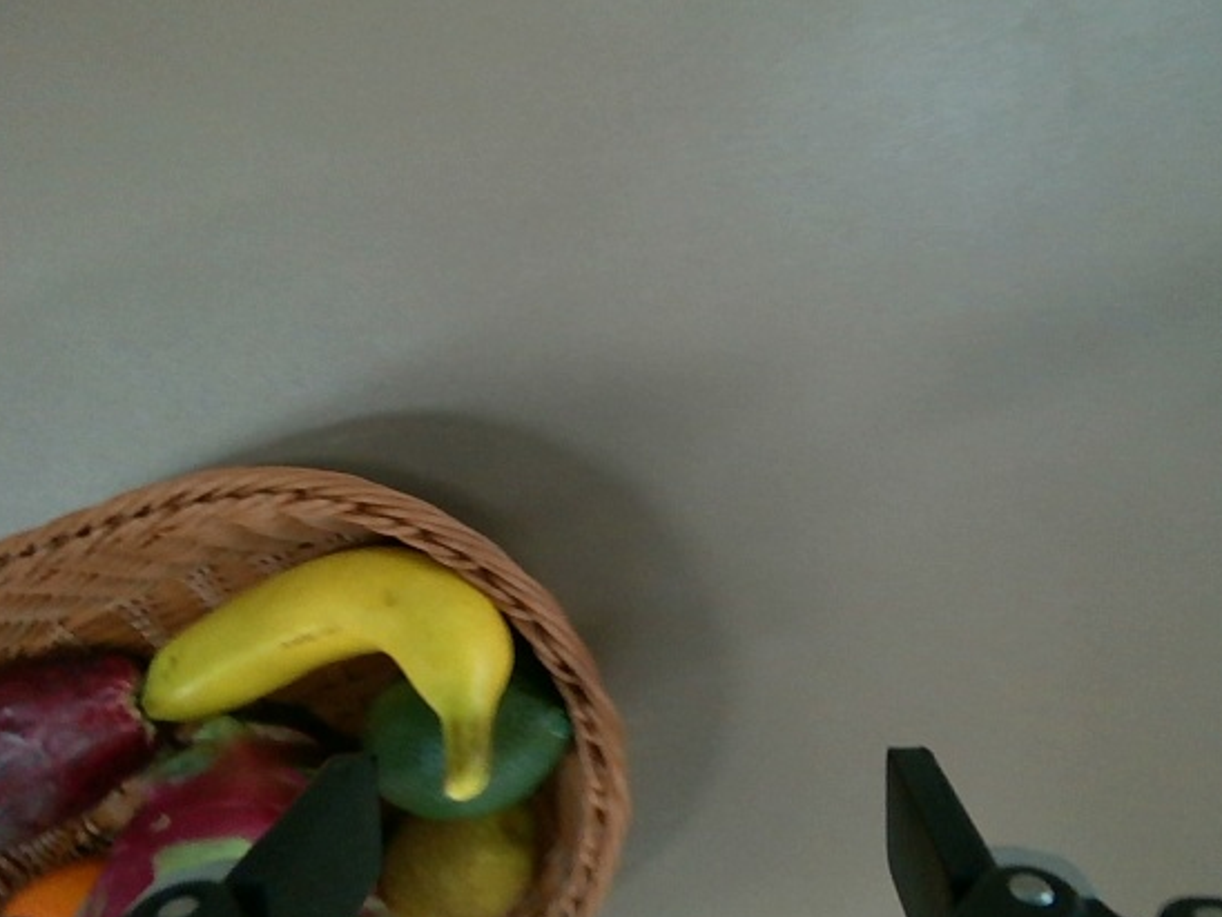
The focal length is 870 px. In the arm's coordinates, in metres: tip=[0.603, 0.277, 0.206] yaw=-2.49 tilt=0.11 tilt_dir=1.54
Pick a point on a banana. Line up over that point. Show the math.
Banana: at (364, 601)
Where the gripper would land: (693, 496)
Error right in the image: about -0.108 m
Error up in the image: about -0.017 m
Image right, in the arm's axes = (cos(yaw), sin(yaw)) = (cos(-2.49), sin(-2.49)) = (-0.795, -0.606)
Image up, in the arm's axes = (-sin(yaw), cos(yaw)) = (0.606, -0.795)
Move = error right * image right + error up * image up = -0.108 * (-0.795, -0.606) + (-0.017) * (0.606, -0.795) = (0.076, 0.079) m
Goal = tip + move = (0.603, 0.277) + (0.076, 0.079) = (0.679, 0.356) m
Length of the move = sqrt(0.076^2 + 0.079^2) = 0.110 m
Lined up to begin with (within 0.02 m)? 0.110 >= 0.02, so no
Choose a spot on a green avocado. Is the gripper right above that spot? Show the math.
Green avocado: at (534, 724)
Where the gripper would land: (693, 496)
Error right in the image: about -0.053 m
Error up in the image: about -0.064 m
Image right, in the arm's axes = (cos(yaw), sin(yaw)) = (cos(-2.49), sin(-2.49)) = (-0.795, -0.606)
Image up, in the arm's axes = (-sin(yaw), cos(yaw)) = (0.606, -0.795)
Move = error right * image right + error up * image up = -0.053 * (-0.795, -0.606) + (-0.064) * (0.606, -0.795) = (0.003, 0.083) m
Goal = tip + move = (0.603, 0.277) + (0.003, 0.083) = (0.606, 0.360) m
Length of the move = sqrt(0.003^2 + 0.083^2) = 0.083 m
Lined up (within 0.02 m)? 0.083 >= 0.02, so no
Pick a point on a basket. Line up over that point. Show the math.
Basket: at (117, 574)
Where the gripper would land: (693, 496)
Error right in the image: about -0.213 m
Error up in the image: about -0.017 m
Image right, in the arm's axes = (cos(yaw), sin(yaw)) = (cos(-2.49), sin(-2.49)) = (-0.795, -0.606)
Image up, in the arm's axes = (-sin(yaw), cos(yaw)) = (0.606, -0.795)
Move = error right * image right + error up * image up = -0.213 * (-0.795, -0.606) + (-0.017) * (0.606, -0.795) = (0.159, 0.143) m
Goal = tip + move = (0.603, 0.277) + (0.159, 0.143) = (0.762, 0.420) m
Length of the move = sqrt(0.159^2 + 0.143^2) = 0.214 m
Lined up to begin with (within 0.02 m)? 0.214 >= 0.02, so no
